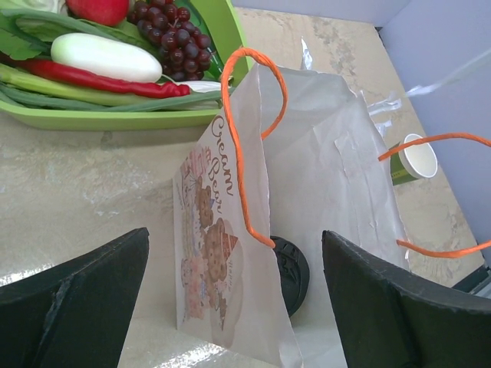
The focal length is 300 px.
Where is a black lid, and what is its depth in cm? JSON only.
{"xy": [292, 262], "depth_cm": 32.5}
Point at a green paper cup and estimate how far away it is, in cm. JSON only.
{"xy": [415, 162], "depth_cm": 54.6}
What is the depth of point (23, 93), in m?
0.341
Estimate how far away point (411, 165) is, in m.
0.531
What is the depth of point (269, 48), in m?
0.629
